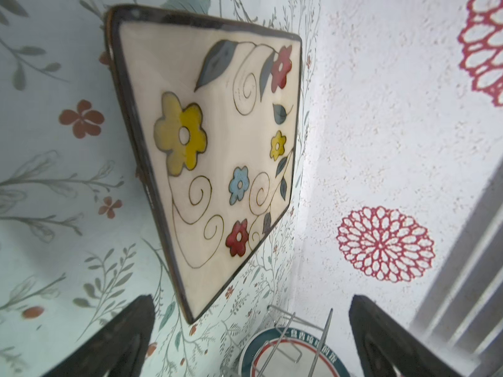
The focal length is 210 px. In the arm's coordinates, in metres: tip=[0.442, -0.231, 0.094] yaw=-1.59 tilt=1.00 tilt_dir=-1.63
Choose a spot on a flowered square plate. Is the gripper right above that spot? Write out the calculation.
Flowered square plate: pixel (208, 75)
Going straight down, the gripper lands at: (131, 233)
Offset right in the picture ≈ 0.068 m
Offset up in the picture ≈ 0.083 m
Picture right, in the arm's axes = (cos(yaw), sin(yaw)) = (cos(-1.59), sin(-1.59)) = (-0.019, -1.000)
Picture up, in the arm's axes = (-sin(yaw), cos(yaw)) = (1.000, -0.019)
Move = offset right * picture right + offset up * picture up = 0.068 * (-0.019, -1.000) + 0.083 * (1.000, -0.019) = (0.082, -0.070) m
Goal = tip + move = (0.442, -0.231) + (0.082, -0.070) = (0.524, -0.301) m
Length of the move = sqrt(0.082^2 + (-0.070)^2) = 0.108 m
Lined up (within 0.02 m)? 0.108 >= 0.02, so no
